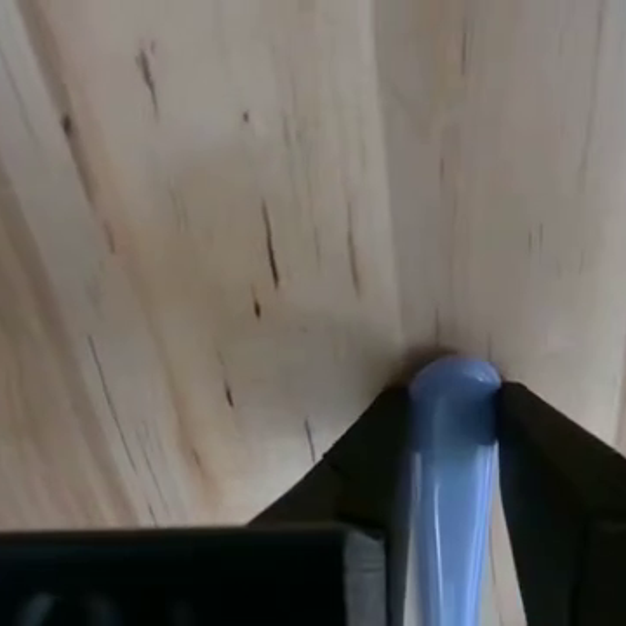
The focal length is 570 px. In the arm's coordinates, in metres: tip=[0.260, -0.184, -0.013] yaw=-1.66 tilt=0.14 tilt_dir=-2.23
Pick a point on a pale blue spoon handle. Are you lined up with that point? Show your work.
Pale blue spoon handle: pixel (454, 385)
Spot straight below the gripper: (452, 411)
Error right in the image ≈ 0.000 m
Error up in the image ≈ 0.007 m
Image right, in the arm's axes = (cos(yaw), sin(yaw)) = (cos(-1.66), sin(-1.66)) = (-0.089, -0.996)
Image up, in the arm's axes = (-sin(yaw), cos(yaw)) = (0.996, -0.089)
Move = error right × image right + error up × image up = 0.000 × (-0.089, -0.996) + 0.007 × (0.996, -0.089) = (0.007, -0.001) m
Goal = tip + move = (0.260, -0.184) + (0.007, -0.001) = (0.267, -0.185) m
Distance to move = √(0.007² + (-0.001)²) = 0.007 m
Lined up (within 0.02 m)? 0.007 < 0.02, so yes
